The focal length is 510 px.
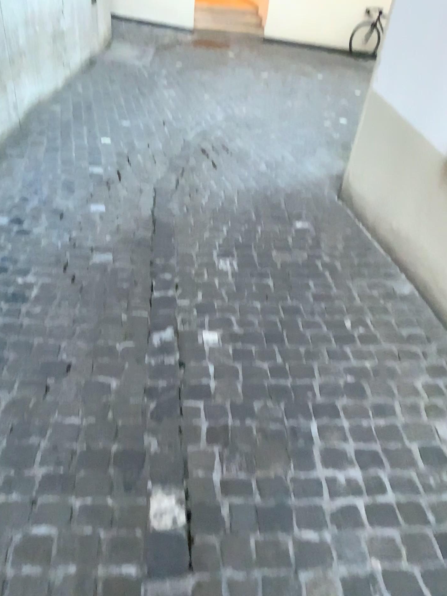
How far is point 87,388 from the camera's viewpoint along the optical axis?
6.09ft

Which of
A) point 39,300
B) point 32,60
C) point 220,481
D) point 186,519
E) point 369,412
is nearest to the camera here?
point 186,519

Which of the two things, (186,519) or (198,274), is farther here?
(198,274)

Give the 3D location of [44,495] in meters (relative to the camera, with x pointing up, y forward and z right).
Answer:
(-0.57, 1.46, -0.51)

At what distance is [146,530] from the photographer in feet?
4.59

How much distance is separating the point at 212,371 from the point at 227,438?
34 cm

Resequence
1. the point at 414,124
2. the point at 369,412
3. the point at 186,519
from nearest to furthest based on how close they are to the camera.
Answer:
the point at 186,519 < the point at 369,412 < the point at 414,124

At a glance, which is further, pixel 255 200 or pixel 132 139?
pixel 132 139

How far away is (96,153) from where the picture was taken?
4.20 metres

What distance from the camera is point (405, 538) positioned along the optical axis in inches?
56.3

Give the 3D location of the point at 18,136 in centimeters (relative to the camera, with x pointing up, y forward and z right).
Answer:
(134, 419, -170)

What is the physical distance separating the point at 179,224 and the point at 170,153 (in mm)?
1537

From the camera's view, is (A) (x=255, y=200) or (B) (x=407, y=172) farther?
(A) (x=255, y=200)

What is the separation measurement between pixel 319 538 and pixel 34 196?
2.75 m

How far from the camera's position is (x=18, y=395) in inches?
70.3

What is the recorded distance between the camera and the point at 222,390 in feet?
6.28

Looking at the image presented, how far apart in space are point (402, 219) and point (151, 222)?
1.49 metres

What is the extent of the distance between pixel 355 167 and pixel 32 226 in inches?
80.7

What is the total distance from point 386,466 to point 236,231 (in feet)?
5.98

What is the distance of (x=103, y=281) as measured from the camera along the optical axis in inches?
98.5

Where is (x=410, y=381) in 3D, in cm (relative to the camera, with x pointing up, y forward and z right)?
(-33, 202, 74)

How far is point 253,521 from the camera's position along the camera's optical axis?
4.74 ft

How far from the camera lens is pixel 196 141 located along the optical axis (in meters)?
4.84
